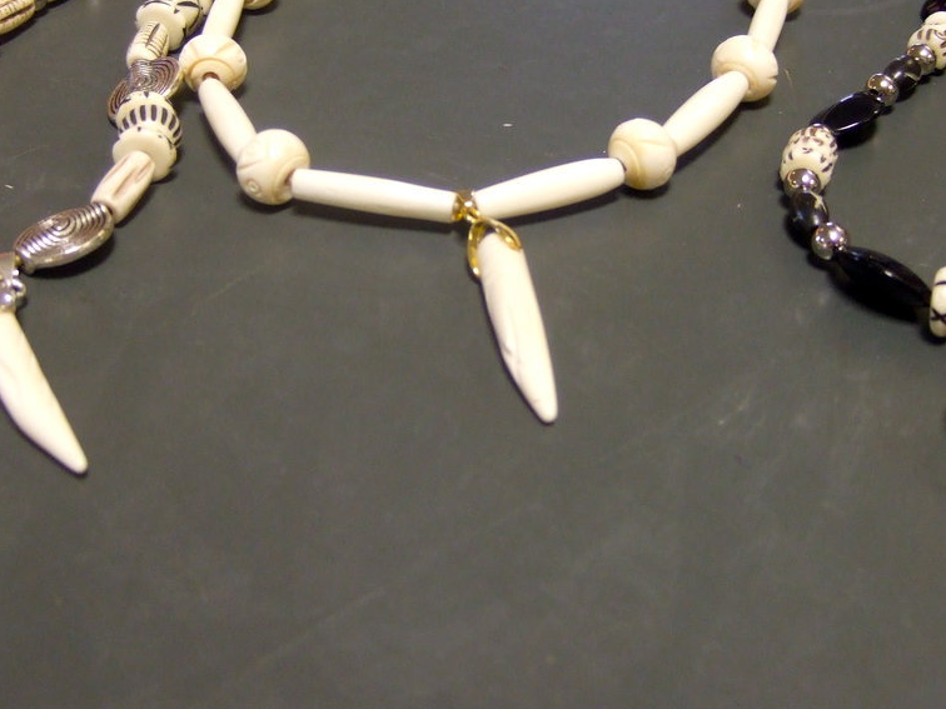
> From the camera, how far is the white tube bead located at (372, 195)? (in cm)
31.6 centimetres.
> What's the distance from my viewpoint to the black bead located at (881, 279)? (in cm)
29.8 centimetres.
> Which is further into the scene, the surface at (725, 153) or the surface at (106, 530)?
The surface at (725, 153).
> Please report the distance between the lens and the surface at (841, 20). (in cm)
36.9 centimetres.
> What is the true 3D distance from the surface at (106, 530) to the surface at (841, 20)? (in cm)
20.3 centimetres.
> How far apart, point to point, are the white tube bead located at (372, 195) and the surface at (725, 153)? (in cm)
7.8 centimetres.
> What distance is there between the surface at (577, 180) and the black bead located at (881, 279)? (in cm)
6.3 centimetres.
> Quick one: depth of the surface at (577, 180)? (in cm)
31.8 centimetres.
